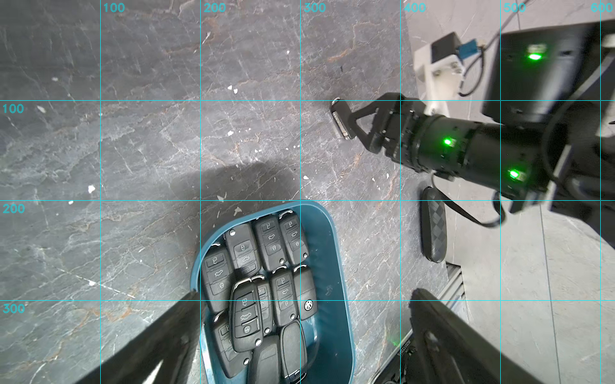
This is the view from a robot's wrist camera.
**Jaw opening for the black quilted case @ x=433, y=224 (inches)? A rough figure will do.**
2

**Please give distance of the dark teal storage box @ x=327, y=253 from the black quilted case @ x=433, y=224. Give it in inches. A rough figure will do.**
13

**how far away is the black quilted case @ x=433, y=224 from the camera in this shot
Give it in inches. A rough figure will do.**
19

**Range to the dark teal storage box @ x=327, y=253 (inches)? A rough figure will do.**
11

